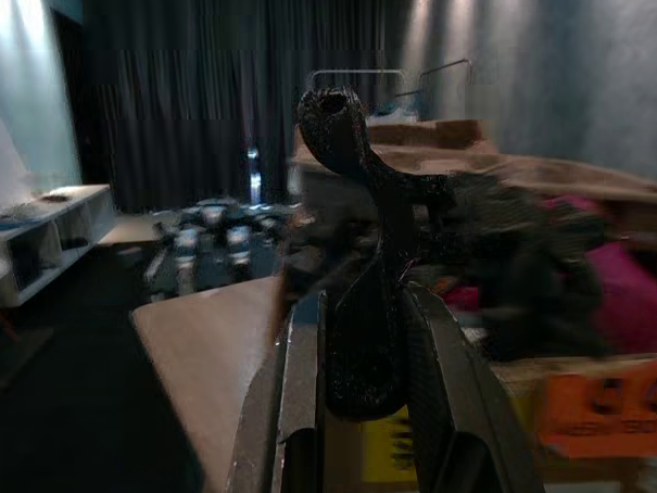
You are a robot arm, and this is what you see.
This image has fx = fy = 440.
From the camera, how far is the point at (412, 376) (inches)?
The depth of the point at (412, 376) is 3.4 inches.
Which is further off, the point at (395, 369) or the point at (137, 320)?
Between the point at (395, 369) and the point at (137, 320), the greater distance from the camera belongs to the point at (137, 320).
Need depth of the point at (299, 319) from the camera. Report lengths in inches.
Judging by eye, the point at (299, 319) is 3.3 inches from the camera.
